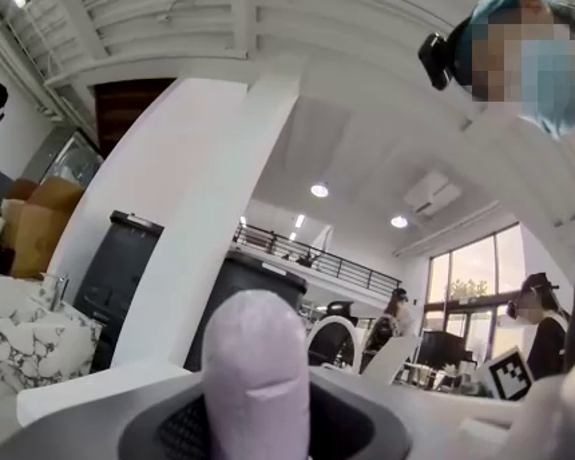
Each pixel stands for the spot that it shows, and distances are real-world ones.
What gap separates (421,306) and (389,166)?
3.956 metres

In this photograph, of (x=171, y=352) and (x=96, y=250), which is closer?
(x=171, y=352)

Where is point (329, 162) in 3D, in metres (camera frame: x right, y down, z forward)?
(1.111, -1.777, 5.319)

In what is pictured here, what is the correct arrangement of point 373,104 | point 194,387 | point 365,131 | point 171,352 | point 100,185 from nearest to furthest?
point 194,387, point 171,352, point 100,185, point 373,104, point 365,131

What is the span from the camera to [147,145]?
1149mm

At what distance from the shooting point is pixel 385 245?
6498 mm

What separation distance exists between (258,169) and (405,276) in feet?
21.634

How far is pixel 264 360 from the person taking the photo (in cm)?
6.3

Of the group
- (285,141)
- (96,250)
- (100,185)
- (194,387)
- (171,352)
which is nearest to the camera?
(194,387)

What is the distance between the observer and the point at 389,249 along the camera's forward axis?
650.4cm

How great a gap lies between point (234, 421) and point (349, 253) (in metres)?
6.344

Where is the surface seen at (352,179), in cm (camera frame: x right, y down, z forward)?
(176.9, -138.8, 553.6)

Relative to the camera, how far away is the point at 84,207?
0.871 meters

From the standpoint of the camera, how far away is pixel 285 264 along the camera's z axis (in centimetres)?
564.7

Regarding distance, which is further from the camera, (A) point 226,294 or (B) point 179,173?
(B) point 179,173

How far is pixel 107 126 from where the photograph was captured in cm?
176.3

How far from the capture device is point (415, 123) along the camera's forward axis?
1.394 m

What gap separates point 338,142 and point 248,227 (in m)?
3.376

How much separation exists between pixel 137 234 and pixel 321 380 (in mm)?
1209

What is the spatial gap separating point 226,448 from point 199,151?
149.1cm

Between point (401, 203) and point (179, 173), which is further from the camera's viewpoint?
point (401, 203)

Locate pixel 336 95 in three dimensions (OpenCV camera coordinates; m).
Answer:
(0.380, -1.008, 1.419)

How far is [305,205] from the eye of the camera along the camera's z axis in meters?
6.089
